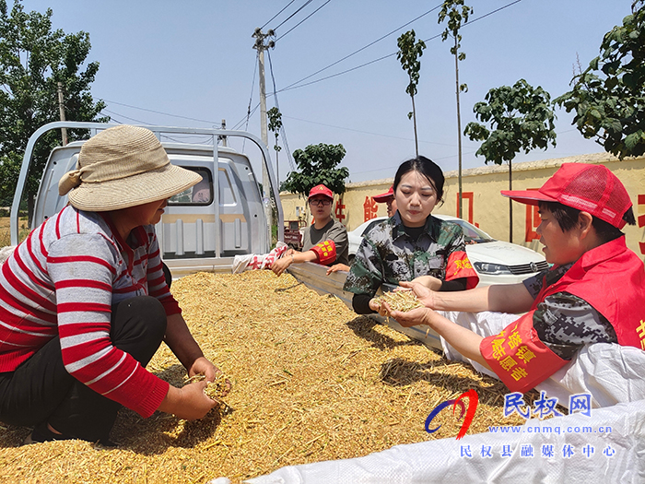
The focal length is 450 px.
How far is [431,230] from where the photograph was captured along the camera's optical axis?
244 cm

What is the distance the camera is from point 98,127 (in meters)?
3.79

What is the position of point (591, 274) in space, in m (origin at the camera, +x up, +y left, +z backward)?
(-0.10, -0.82, -1.37)

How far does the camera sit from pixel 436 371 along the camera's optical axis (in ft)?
6.35

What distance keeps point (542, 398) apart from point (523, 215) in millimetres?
9203

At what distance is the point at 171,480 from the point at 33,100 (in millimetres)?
21452

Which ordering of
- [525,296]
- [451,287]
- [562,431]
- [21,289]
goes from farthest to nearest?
[451,287], [525,296], [21,289], [562,431]

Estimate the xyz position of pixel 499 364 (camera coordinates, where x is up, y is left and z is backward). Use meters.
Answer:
(-0.41, -0.59, -1.51)

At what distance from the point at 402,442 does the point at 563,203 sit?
3.00 feet

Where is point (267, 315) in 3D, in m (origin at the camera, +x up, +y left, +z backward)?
(-0.50, 0.37, -3.04)

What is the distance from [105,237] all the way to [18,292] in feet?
1.05

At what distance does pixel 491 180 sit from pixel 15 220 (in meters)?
9.54

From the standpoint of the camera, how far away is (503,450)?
1068mm

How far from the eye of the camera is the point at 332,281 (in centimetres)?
327

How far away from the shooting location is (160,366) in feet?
7.37

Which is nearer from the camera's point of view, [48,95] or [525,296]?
[525,296]

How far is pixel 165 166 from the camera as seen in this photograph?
1.52 m

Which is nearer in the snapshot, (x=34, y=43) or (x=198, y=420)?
(x=198, y=420)

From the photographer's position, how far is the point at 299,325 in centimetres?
279

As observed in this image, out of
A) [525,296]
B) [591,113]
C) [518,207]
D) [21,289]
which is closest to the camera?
[21,289]

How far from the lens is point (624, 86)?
362cm

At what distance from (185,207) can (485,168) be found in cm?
835
